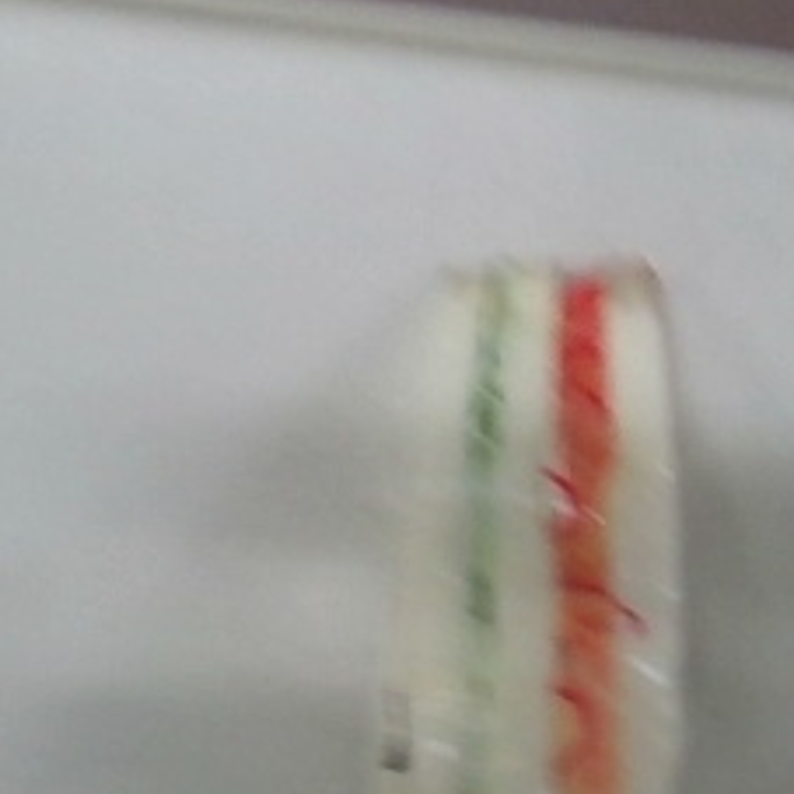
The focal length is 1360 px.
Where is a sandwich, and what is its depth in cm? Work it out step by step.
Pixel: (533, 624)
Endpoints: (394, 612), (684, 632)
Size in pixels = √((684 − 394)² + (632 − 612)²) = 291 px
Physical size ≈ 6.5 cm
Distance from the camera = focal length × physical size / size in pixels = 1360 × 6.5 / 291 = 30.4 cm
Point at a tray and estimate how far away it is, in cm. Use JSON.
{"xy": [64, 449], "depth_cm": 31.2}
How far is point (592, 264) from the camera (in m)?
0.298
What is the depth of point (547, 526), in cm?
28.6
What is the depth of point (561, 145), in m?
0.294
